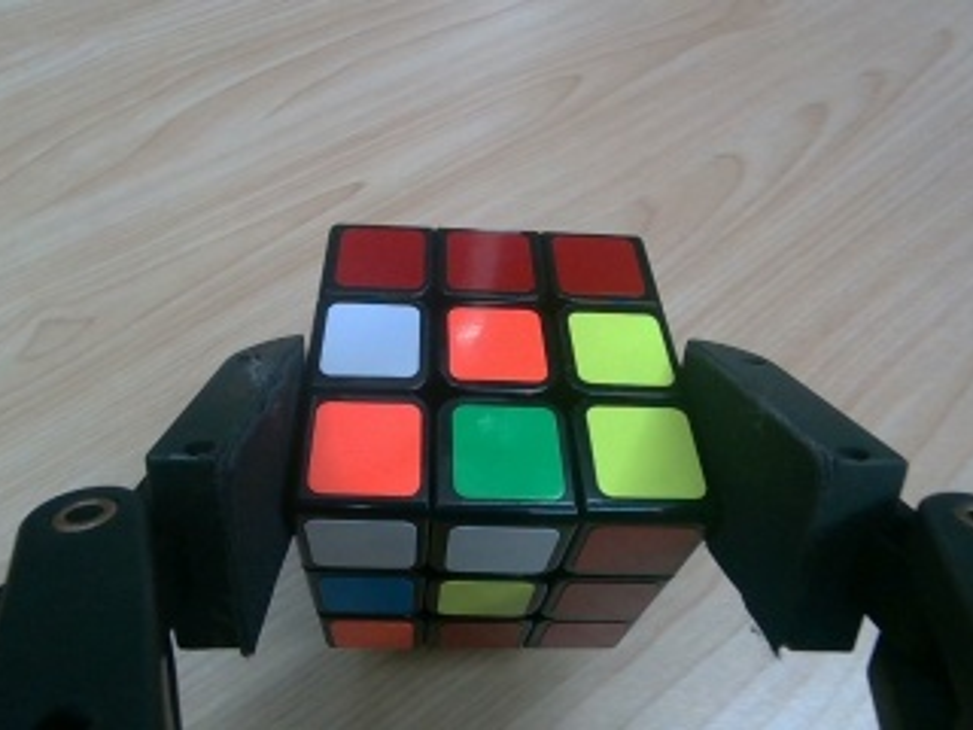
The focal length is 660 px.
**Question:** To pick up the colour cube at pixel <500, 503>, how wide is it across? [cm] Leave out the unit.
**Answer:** 5.4

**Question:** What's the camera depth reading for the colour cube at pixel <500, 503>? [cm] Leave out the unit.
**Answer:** 8.5

